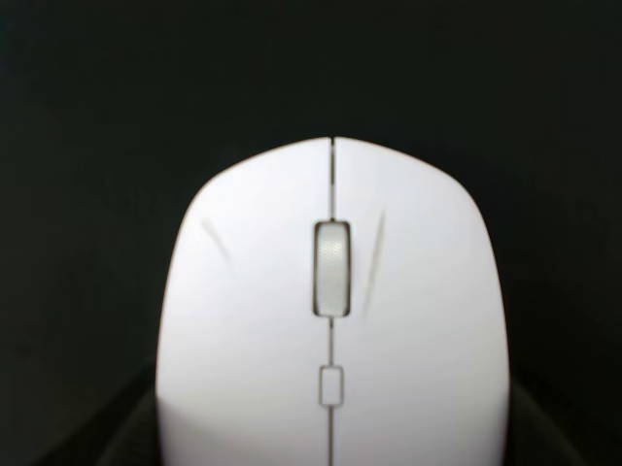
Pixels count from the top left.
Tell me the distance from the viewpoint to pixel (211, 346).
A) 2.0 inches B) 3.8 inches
B
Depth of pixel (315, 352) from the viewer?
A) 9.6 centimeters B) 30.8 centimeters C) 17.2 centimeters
A
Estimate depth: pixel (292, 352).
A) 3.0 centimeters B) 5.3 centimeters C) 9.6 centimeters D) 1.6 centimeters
C
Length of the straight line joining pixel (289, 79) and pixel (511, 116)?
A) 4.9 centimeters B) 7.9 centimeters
A
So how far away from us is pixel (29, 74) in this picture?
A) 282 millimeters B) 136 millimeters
B
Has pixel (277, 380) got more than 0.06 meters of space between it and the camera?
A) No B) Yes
B
